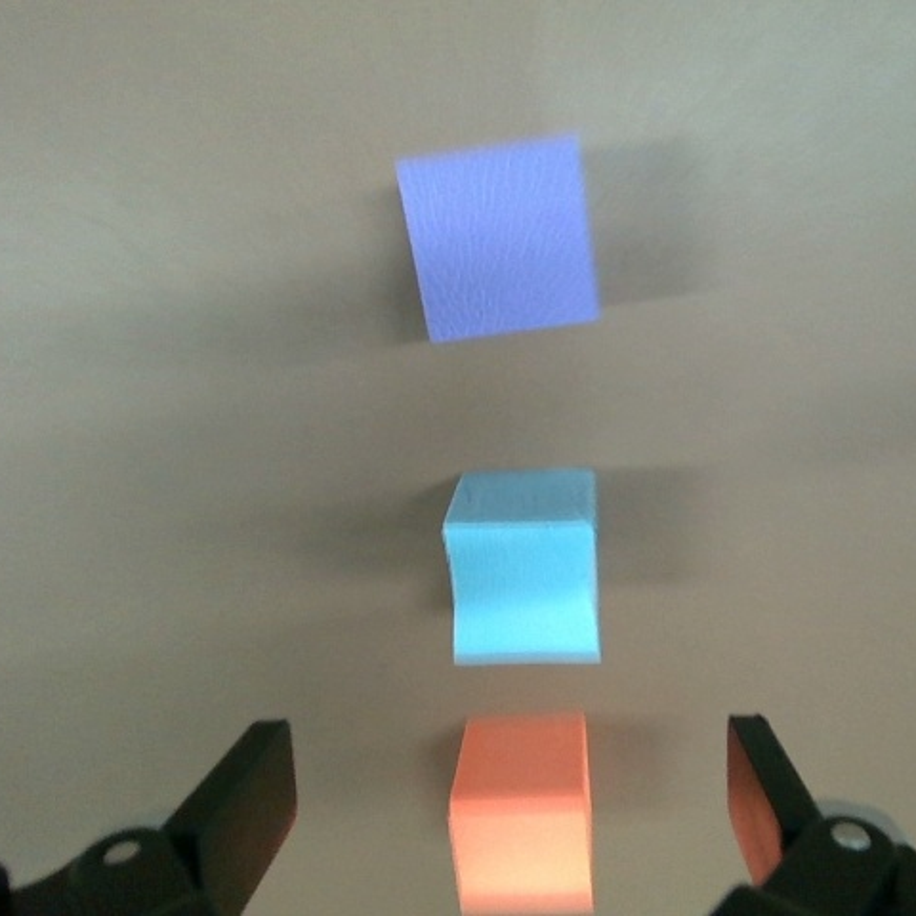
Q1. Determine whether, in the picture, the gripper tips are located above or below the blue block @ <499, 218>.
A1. Below

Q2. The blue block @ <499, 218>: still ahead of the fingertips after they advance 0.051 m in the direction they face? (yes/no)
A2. Yes

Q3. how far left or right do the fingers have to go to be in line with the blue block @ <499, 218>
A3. Left by 0.008 m

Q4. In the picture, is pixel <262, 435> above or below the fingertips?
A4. Above

